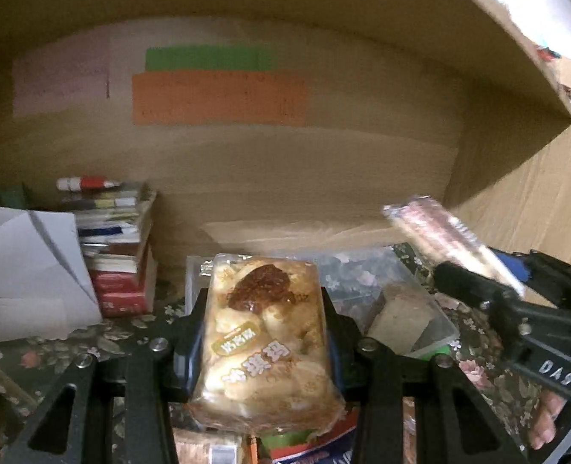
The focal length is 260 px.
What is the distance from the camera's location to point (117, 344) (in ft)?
0.649

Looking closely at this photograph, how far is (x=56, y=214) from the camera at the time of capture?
0.154 m

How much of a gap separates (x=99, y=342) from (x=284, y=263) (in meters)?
0.211

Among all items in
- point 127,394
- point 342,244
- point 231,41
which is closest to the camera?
point 127,394

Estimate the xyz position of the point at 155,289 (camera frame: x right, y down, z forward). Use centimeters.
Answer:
(-16.9, 7.6, 30.8)

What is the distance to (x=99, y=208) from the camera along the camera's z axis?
22.1cm

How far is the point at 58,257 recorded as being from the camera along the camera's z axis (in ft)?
0.564

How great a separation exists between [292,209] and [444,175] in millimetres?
301

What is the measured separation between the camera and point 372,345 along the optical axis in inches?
3.08

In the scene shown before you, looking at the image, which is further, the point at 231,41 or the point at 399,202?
the point at 399,202

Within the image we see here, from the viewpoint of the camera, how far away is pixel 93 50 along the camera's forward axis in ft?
0.571

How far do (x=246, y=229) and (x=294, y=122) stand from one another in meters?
0.158

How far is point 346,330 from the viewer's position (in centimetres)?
8.7

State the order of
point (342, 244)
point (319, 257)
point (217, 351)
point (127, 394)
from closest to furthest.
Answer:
1. point (127, 394)
2. point (217, 351)
3. point (319, 257)
4. point (342, 244)

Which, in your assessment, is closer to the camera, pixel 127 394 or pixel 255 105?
pixel 127 394

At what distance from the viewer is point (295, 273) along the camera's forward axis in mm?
109

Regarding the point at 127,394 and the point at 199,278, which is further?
the point at 199,278

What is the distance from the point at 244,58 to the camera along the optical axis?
23.9cm

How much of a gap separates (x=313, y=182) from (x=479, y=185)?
11.88 inches

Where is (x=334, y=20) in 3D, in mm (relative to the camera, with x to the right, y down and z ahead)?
(54, -211, 197)

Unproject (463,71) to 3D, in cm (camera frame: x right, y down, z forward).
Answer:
(26.6, -23.0, 26.3)

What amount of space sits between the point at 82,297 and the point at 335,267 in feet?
1.113

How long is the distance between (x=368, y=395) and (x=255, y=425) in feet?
0.113
